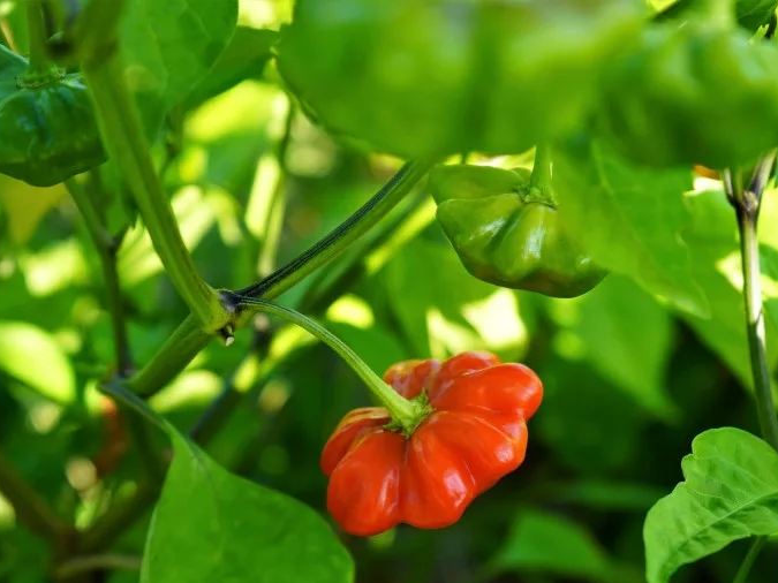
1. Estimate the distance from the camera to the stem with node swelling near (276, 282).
35.7 cm
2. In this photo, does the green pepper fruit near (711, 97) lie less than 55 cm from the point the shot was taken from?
yes
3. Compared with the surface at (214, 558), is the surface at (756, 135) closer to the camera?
yes
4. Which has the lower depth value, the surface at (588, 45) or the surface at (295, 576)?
the surface at (588, 45)
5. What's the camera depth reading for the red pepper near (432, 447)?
38.9 cm
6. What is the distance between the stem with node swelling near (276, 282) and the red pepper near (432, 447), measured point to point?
5.9 cm
